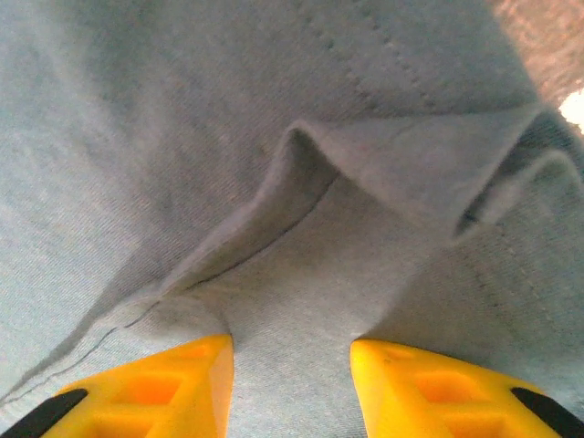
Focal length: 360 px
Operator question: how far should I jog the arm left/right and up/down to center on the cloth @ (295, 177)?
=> Correction is 0.0 centimetres to the left and 5.0 centimetres up.
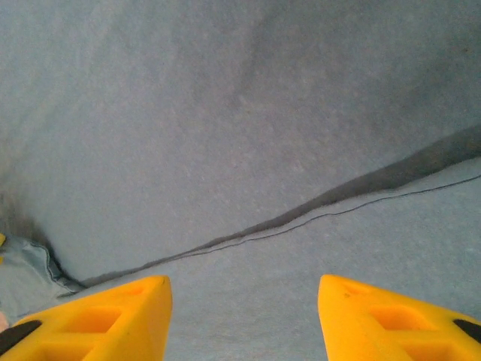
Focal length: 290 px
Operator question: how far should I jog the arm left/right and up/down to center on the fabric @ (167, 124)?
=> Correction is 5.0 centimetres to the left and 2.0 centimetres up.
